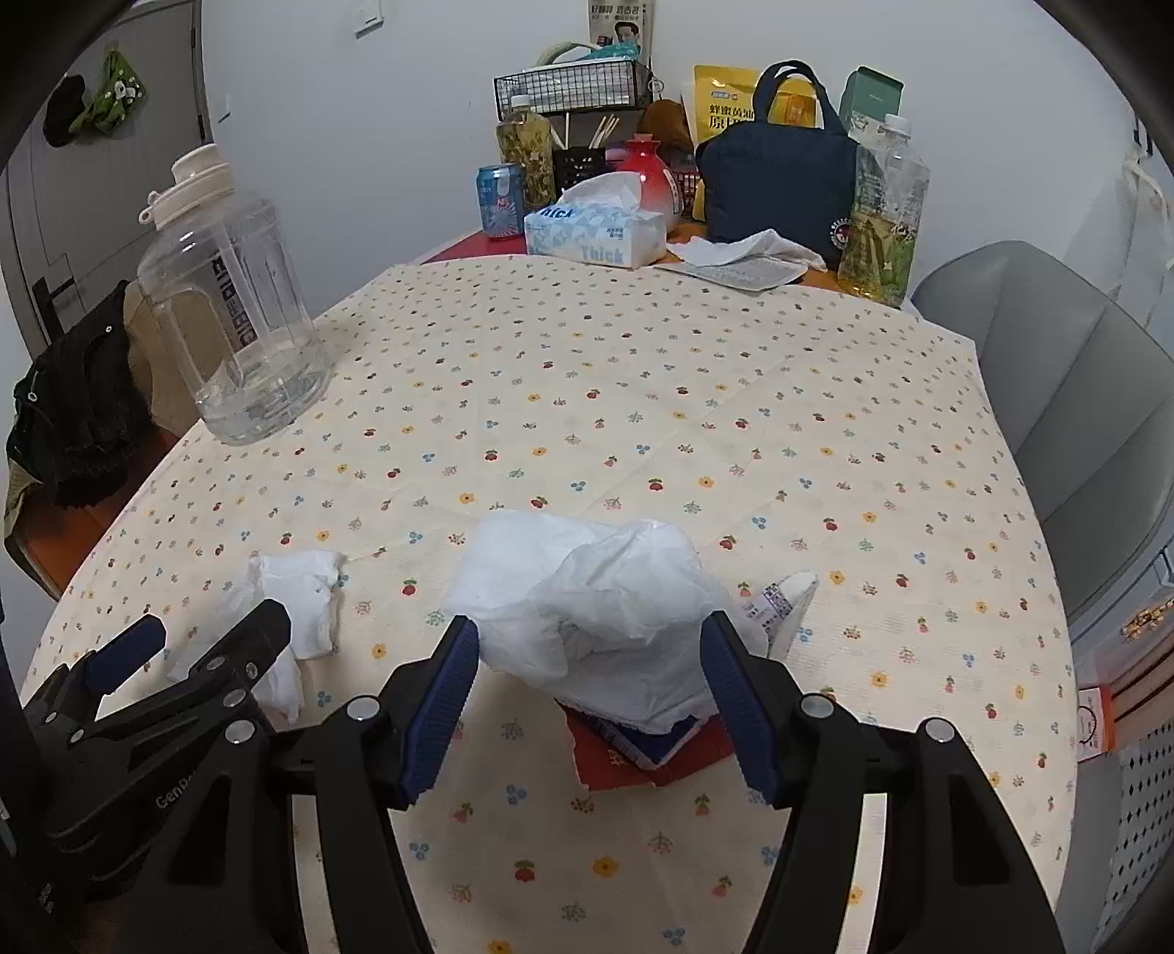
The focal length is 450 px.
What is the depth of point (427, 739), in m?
0.072
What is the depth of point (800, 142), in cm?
36.1
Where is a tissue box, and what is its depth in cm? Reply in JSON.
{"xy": [596, 233], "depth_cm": 40.0}
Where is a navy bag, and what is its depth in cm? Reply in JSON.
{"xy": [789, 180], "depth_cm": 39.6}
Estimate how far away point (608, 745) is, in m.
0.125
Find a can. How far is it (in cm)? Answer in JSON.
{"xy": [499, 183], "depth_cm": 49.5}
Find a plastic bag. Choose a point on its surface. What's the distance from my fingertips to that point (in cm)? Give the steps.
Where the fingertips would meet: pixel (590, 627), depth ≈ 12.9 cm
Plastic bag: pixel (593, 614), depth ≈ 11.5 cm
Ahead = object depth − fingertip depth = 11.5 − 12.9 = -1.4 cm
Right of the fingertips ≈ 0.1 cm
Down from the fingertips ≈ -0.8 cm
Straight-line distance = √(ahead² + right² + down²) = √((-1.4)² + 0.1² + (-0.8)²) = 1.6 cm
